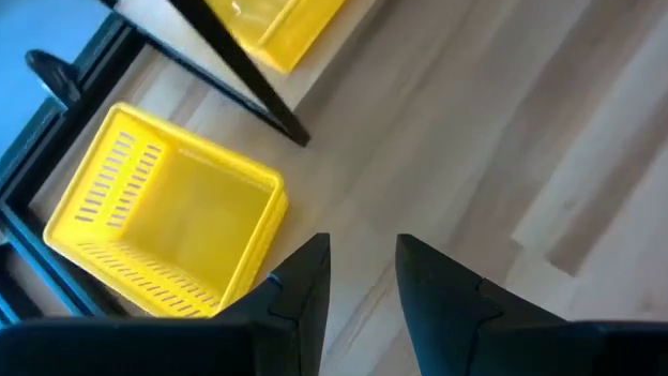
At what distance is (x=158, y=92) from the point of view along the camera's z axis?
322 mm

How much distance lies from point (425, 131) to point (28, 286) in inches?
14.50

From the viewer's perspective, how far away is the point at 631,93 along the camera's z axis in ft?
0.75

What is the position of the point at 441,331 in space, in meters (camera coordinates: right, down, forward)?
(0.023, 0.030, 0.073)

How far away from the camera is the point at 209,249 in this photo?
10.90 inches

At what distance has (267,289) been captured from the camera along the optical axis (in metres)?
0.07

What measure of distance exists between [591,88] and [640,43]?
0.04 m

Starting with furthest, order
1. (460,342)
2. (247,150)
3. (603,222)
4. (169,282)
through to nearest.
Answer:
(247,150) > (169,282) > (603,222) > (460,342)

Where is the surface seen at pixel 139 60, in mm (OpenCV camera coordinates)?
(-188, -123, 335)

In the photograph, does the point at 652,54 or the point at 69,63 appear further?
the point at 69,63

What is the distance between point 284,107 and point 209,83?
12.4cm

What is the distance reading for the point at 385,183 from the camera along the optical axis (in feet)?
0.84

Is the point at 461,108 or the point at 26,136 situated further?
the point at 26,136

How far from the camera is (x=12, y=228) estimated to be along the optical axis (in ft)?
1.02

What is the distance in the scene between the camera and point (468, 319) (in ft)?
0.20

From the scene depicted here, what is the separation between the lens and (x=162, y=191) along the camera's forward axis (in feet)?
0.97

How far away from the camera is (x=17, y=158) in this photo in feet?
1.06

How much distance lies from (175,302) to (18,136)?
9.91 inches

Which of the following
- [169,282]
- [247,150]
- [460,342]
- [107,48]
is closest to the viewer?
[460,342]

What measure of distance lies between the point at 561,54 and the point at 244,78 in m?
0.22

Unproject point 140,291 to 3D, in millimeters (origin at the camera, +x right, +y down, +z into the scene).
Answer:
(-127, 68, 227)

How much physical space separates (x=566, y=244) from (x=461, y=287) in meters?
0.20
